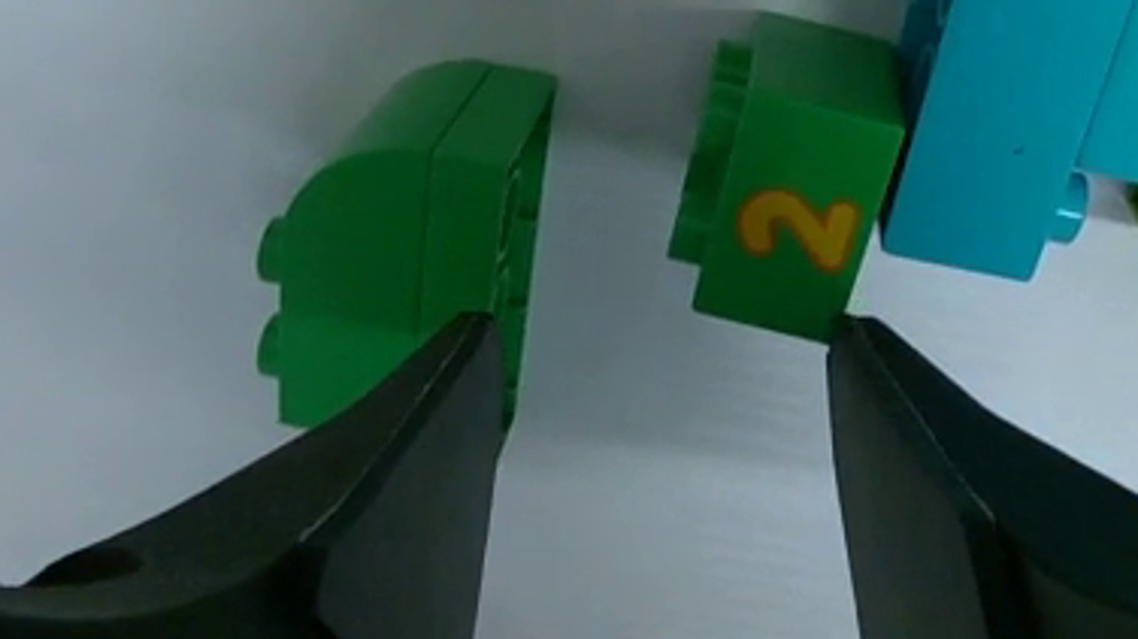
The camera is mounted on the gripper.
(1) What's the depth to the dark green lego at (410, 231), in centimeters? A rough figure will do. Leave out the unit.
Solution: 15
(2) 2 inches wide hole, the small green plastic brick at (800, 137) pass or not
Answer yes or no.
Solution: yes
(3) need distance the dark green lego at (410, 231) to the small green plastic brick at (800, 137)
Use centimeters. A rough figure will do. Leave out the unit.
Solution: 5
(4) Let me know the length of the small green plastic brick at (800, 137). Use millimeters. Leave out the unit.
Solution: 41
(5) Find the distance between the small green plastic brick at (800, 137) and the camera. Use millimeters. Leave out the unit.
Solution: 140
